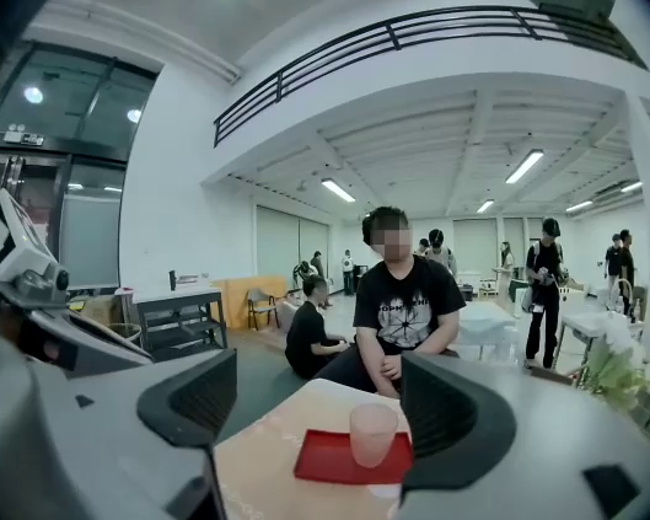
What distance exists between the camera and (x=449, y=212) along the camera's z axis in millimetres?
4345

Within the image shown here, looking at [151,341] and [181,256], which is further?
[181,256]

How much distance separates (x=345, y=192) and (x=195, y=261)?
2760 millimetres

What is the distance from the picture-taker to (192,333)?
1233mm

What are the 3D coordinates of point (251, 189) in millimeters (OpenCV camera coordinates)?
(-1450, -1390, 3365)

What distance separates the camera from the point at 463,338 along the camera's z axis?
1.428 meters

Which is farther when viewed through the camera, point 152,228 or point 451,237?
point 451,237

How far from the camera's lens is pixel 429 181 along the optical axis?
11.220ft

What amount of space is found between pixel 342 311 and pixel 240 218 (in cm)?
293.9

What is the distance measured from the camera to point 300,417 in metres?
0.336

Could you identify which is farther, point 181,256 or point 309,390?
point 181,256

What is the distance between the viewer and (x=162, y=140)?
1912 millimetres

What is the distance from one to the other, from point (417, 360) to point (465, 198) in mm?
5560

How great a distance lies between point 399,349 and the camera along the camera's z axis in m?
0.716

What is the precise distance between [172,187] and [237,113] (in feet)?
5.075

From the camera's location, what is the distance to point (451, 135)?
1944 millimetres

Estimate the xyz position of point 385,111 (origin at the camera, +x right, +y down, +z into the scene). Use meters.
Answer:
(0.669, -1.610, 1.649)
